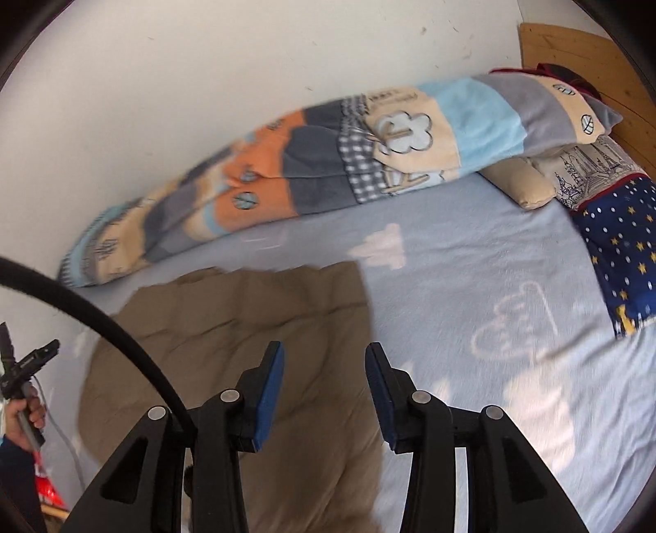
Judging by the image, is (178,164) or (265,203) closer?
(265,203)

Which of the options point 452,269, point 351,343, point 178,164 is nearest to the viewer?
point 351,343

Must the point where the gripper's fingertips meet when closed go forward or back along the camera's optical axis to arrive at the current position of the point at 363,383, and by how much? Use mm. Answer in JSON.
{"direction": "forward", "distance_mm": 58}

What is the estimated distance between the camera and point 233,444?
0.199 feet

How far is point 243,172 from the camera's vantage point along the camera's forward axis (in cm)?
45.7

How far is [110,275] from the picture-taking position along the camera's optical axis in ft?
1.992

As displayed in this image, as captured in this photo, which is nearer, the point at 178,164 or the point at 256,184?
the point at 256,184

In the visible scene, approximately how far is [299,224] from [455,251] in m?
0.289

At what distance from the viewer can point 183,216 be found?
50.7 centimetres

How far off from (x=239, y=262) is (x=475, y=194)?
46.3cm

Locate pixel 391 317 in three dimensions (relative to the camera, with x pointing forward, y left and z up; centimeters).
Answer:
(29.3, -8.1, -4.2)

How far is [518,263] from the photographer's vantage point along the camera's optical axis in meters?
0.269

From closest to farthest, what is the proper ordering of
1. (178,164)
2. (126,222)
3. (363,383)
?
1. (363,383)
2. (126,222)
3. (178,164)

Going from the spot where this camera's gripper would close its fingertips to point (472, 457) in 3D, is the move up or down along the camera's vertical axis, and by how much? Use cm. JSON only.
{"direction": "down", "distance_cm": 2.0}

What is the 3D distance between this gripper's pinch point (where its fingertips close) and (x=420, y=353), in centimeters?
16.3

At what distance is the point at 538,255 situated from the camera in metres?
0.262

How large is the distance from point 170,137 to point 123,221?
0.408m

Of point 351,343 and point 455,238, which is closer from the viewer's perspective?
point 351,343

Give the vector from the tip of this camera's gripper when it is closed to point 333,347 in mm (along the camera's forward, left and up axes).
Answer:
(85, -7, -20)

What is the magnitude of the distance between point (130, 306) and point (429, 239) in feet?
1.498

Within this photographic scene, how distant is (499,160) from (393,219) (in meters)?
0.227

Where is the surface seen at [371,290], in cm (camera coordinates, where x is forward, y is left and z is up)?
(33.2, -6.3, -1.1)

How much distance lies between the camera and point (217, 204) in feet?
1.577

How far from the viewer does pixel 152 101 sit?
60.8 cm

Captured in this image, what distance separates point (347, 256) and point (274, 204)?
0.601 ft

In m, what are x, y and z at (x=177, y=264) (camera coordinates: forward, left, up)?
(0.555, 0.368, 0.045)

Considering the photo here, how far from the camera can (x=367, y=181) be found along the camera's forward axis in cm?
40.9
